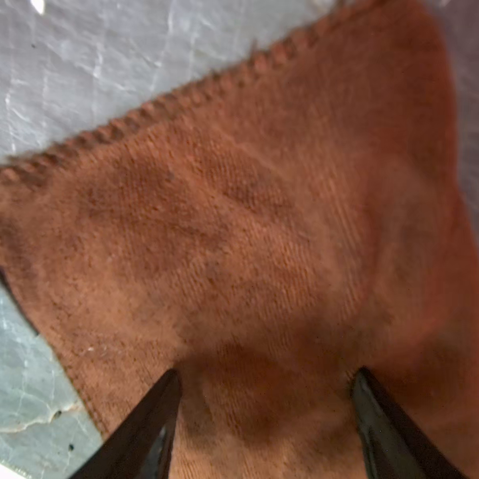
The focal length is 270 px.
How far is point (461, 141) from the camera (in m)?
0.08
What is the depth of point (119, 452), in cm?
6.2
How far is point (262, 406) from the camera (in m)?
0.10
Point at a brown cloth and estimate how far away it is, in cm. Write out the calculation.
Position in the image: (235, 228)
Edges: (14, 301), (471, 233)
Size in the image = √((471 − 14)² + (301 − 233)²) = 462 px
Real size ≈ 15.5 cm
Distance from the camera = focal length × real size ÷ size in the image = 270 × 15.5 ÷ 462 = 9.1 cm
